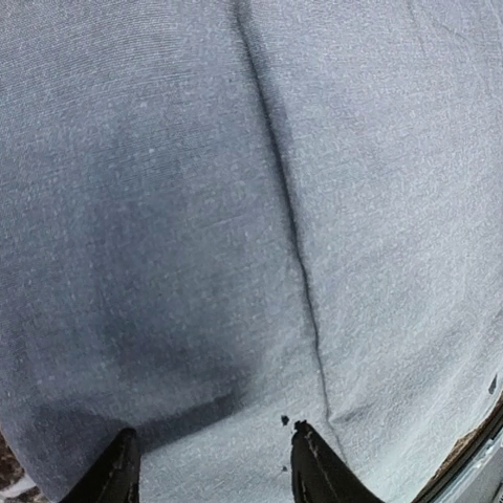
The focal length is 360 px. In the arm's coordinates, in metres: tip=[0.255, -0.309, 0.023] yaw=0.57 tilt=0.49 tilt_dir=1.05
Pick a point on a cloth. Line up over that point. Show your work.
Cloth: pixel (197, 210)
Spot straight below the gripper: (208, 432)
Offset right in the picture: about 0.000 m
Offset up in the picture: about 0.064 m
Picture right, in the arm's axes = (cos(yaw), sin(yaw)) = (cos(0.57), sin(0.57)) = (0.842, 0.540)
Picture up, in the arm's axes = (-sin(yaw), cos(yaw)) = (-0.540, 0.842)
Move = offset right * picture right + offset up * picture up = 0.000 * (0.842, 0.540) + 0.064 * (-0.540, 0.842) = (-0.035, 0.054) m
Goal = tip + move = (0.255, -0.309) + (-0.035, 0.054) = (0.220, -0.255) m
Distance to move = sqrt((-0.035)^2 + 0.054^2) = 0.064 m
Already lined up (within 0.02 m)? 0.064 >= 0.02, so no
